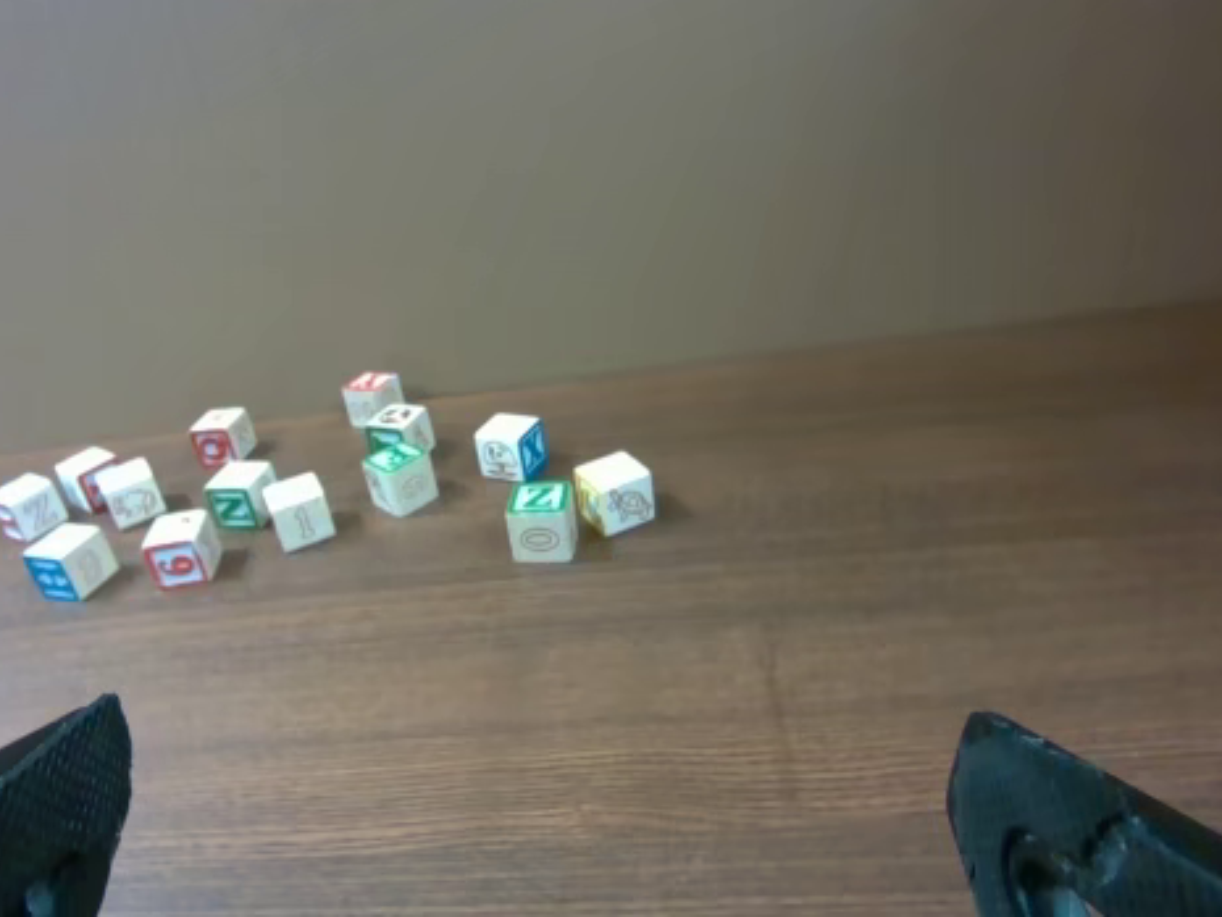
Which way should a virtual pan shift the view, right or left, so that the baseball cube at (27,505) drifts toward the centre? left
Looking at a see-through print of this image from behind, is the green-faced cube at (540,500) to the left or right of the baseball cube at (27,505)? left
